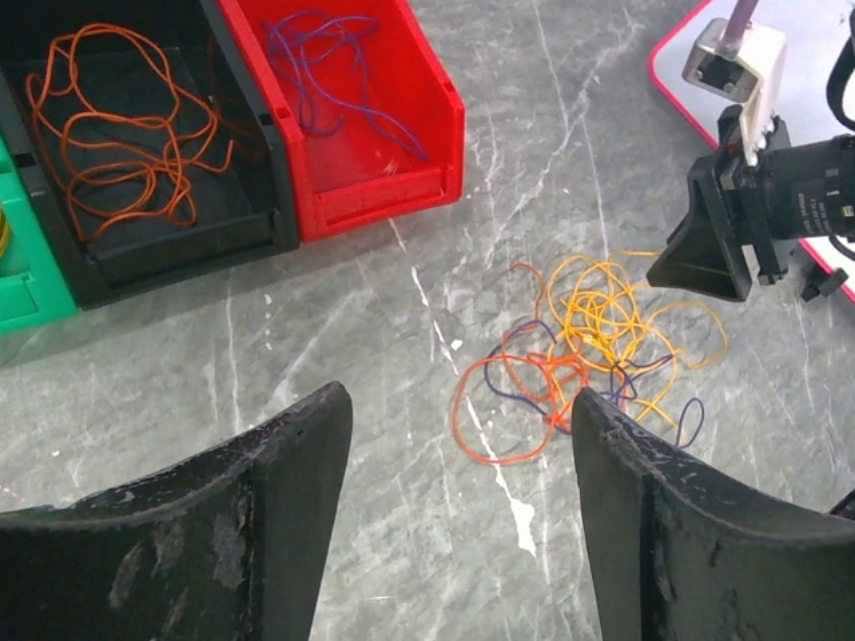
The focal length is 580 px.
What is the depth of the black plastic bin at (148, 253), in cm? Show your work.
Actual size: about 12.1 cm
Opposite edges: (19, 168), (246, 70)
Size in pixels = sqrt((246 - 19)^2 + (168 - 70)^2) = 247 px
Depth = focal length * actual size / size in pixels = 580 * 12.1 / 247 = 28.4 cm
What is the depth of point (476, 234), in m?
0.444
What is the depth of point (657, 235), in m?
0.524
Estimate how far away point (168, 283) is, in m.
0.321
